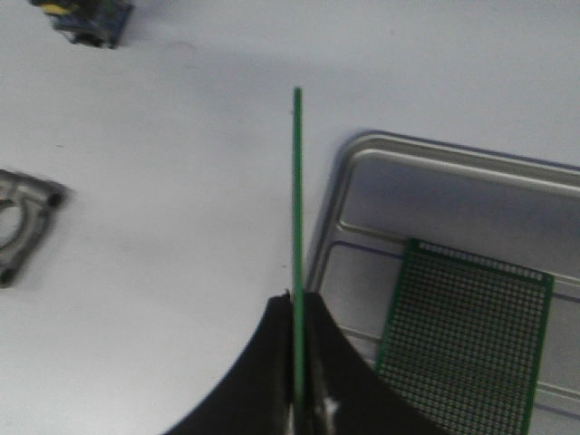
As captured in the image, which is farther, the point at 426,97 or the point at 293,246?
the point at 426,97

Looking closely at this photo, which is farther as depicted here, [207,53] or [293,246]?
[207,53]

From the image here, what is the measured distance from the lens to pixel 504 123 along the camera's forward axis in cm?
21.8

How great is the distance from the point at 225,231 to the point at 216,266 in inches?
0.69

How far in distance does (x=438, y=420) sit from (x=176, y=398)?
10.9 centimetres

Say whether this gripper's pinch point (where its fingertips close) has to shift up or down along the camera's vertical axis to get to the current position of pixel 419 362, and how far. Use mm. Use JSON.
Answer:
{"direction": "down", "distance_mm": 32}

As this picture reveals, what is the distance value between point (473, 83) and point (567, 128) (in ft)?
0.158

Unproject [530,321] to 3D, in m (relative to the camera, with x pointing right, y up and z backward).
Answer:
(0.100, -0.047, -0.186)

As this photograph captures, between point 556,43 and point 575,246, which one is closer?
point 575,246

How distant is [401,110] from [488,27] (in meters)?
0.067

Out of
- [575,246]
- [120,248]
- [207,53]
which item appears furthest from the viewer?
[207,53]

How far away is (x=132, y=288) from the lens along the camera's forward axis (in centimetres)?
21.3

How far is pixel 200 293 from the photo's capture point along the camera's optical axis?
8.20 inches

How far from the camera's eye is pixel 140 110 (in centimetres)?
24.6

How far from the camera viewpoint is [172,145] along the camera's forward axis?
0.236 metres

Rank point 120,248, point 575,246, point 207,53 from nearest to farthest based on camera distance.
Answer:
1. point 575,246
2. point 120,248
3. point 207,53

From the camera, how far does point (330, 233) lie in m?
0.207

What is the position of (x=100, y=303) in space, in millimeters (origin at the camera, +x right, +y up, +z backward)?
(-88, -45, -212)

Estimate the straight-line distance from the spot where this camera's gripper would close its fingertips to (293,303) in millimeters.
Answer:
12

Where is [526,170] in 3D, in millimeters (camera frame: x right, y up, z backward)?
(109, 17, -204)

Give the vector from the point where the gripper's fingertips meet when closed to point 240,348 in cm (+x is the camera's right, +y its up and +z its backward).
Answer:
(-2.4, -3.1, -8.2)

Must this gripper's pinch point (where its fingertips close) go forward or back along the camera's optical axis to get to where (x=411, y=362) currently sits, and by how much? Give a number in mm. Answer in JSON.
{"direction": "forward", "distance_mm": 69}

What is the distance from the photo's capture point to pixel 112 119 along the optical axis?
24.6 centimetres

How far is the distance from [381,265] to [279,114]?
0.309ft

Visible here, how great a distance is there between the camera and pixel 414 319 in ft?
0.628

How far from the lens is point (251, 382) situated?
0.075 metres

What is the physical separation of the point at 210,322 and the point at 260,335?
11.8 centimetres
